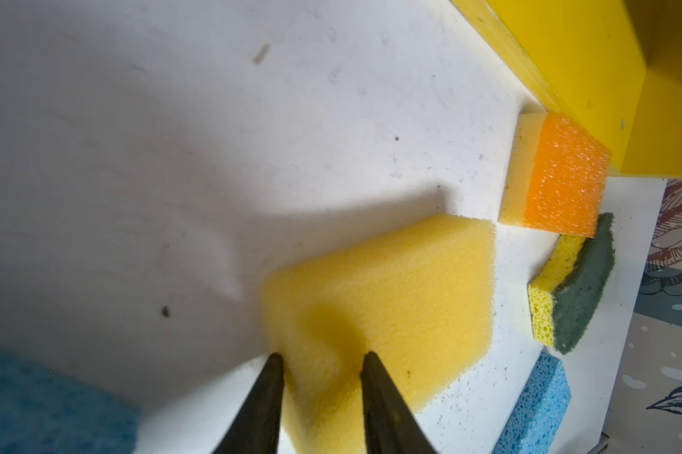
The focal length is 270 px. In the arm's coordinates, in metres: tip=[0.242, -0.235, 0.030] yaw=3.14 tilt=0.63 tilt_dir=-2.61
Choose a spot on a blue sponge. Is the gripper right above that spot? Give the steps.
Blue sponge: at (534, 422)
Where the gripper would land: (322, 362)
Offset right in the picture ≈ 0.215 m
Offset up in the picture ≈ -0.141 m
Picture right, in the arm's axes = (cos(yaw), sin(yaw)) = (cos(3.14), sin(3.14)) = (-1.000, 0.002)
Picture up, in the arm's axes = (-sin(yaw), cos(yaw)) = (-0.002, -1.000)
Move = offset right × picture right + offset up × picture up = 0.215 × (-1.000, 0.002) + (-0.141) × (-0.002, -1.000) = (-0.215, 0.141) m
New position = tip + move = (0.242, -0.235) + (-0.215, 0.141) = (0.027, -0.094) m
Distance to move = √((-0.215)² + 0.141²) = 0.257 m
Lined up (within 0.02 m)? 0.257 ≥ 0.02, so no
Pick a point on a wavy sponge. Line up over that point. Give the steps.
Wavy sponge: at (395, 296)
Where the gripper would land: (322, 362)
Offset right in the picture ≈ 0.030 m
Offset up in the picture ≈ 0.018 m
Picture right, in the arm's axes = (cos(yaw), sin(yaw)) = (cos(3.14), sin(3.14)) = (-1.000, 0.002)
Picture up, in the arm's axes = (-sin(yaw), cos(yaw)) = (-0.002, -1.000)
Move = offset right × picture right + offset up × picture up = 0.030 × (-1.000, 0.002) + 0.018 × (-0.002, -1.000) = (-0.030, -0.018) m
New position = tip + move = (0.242, -0.235) + (-0.030, -0.018) = (0.212, -0.253) m
Distance to move = √((-0.030)² + (-0.018)²) = 0.035 m
Lined up before the move (within 0.02 m)? 0.035 ≥ 0.02, so no
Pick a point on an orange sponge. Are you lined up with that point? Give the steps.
Orange sponge: at (560, 160)
Where the gripper would land: (322, 362)
Offset right in the picture ≈ 0.178 m
Offset up in the picture ≈ 0.067 m
Picture right, in the arm's axes = (cos(yaw), sin(yaw)) = (cos(3.14), sin(3.14)) = (-1.000, 0.002)
Picture up, in the arm's axes = (-sin(yaw), cos(yaw)) = (-0.002, -1.000)
Move = offset right × picture right + offset up × picture up = 0.178 × (-1.000, 0.002) + 0.067 × (-0.002, -1.000) = (-0.178, -0.067) m
New position = tip + move = (0.242, -0.235) + (-0.178, -0.067) = (0.064, -0.302) m
Distance to move = √((-0.178)² + (-0.067)²) = 0.190 m
Lined up (within 0.02 m)? 0.190 ≥ 0.02, so no
